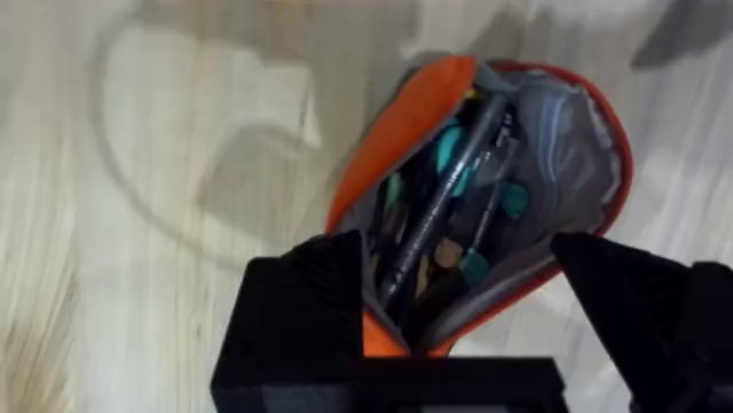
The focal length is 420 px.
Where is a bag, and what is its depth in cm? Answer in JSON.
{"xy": [556, 178], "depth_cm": 23.7}
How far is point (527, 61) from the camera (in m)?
0.276
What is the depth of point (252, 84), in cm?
26.0
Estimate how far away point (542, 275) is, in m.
0.224
